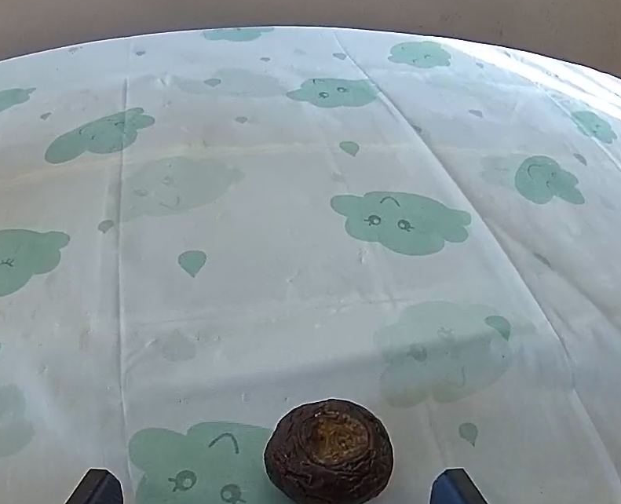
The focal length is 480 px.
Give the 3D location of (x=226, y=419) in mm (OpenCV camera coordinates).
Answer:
(-27, 53, 147)

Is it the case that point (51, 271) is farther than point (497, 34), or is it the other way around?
point (497, 34)

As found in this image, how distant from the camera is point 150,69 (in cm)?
32.6

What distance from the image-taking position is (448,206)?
0.242 m

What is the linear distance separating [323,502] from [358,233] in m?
0.125

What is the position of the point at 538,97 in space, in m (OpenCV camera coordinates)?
(0.202, -0.146, 0.385)

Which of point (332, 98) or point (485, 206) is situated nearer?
point (485, 206)

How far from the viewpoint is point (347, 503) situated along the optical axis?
0.396ft

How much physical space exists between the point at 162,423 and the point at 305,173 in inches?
5.81

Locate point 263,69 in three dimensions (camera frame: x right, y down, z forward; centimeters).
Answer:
(-3.2, -13.4, 33.5)

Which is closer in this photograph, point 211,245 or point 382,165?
point 211,245

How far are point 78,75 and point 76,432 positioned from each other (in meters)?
0.283

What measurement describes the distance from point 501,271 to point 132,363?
164 mm

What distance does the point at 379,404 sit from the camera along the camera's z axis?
15.7 centimetres

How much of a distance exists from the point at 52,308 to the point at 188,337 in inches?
2.29

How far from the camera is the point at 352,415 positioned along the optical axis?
13.3 centimetres

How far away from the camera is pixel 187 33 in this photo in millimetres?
381

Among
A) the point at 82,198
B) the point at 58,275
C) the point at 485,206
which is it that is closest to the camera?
the point at 58,275

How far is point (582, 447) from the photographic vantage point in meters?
0.153

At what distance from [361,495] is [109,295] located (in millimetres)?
120

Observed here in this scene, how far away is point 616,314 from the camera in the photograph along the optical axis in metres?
0.206

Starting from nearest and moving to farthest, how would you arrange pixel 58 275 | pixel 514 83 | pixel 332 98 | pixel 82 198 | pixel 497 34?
pixel 58 275, pixel 82 198, pixel 332 98, pixel 514 83, pixel 497 34

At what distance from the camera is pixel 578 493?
0.456 ft
